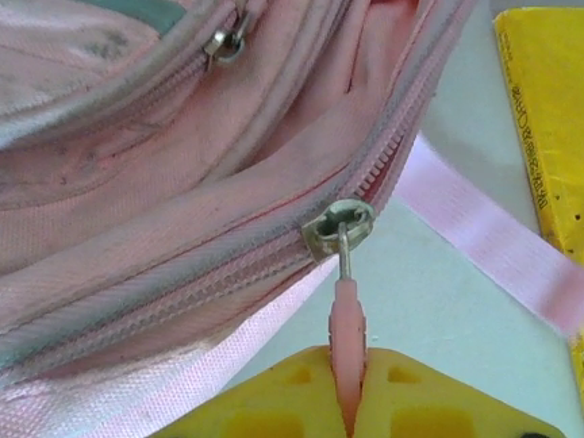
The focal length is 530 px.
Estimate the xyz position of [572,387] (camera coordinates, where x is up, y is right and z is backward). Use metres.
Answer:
(-0.064, 0.107, -0.197)

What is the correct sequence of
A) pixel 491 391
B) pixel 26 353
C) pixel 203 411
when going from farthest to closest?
pixel 491 391
pixel 26 353
pixel 203 411

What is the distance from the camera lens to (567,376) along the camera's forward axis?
0.649 ft

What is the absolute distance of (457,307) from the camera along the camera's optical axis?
0.660 feet

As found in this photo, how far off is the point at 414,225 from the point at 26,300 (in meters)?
0.14

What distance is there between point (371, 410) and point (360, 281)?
12.9cm

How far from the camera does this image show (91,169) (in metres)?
0.15

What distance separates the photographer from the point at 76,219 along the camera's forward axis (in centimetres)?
15.0

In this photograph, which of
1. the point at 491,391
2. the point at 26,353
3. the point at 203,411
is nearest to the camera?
the point at 203,411

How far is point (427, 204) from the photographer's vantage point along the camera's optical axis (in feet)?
0.69

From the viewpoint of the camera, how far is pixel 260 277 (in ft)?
0.42

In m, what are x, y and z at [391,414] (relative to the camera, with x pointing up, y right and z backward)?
(-0.026, 0.013, -0.071)

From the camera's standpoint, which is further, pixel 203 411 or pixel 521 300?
pixel 521 300

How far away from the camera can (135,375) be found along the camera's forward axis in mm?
133

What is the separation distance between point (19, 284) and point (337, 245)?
70 millimetres

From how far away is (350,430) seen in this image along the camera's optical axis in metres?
0.07

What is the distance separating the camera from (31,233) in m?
0.15

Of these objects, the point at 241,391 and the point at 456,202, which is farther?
the point at 456,202

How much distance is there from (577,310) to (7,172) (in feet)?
0.65

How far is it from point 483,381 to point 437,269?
1.73 inches

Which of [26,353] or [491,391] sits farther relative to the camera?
[491,391]

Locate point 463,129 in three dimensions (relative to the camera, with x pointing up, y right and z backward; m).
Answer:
(0.039, 0.075, -0.226)
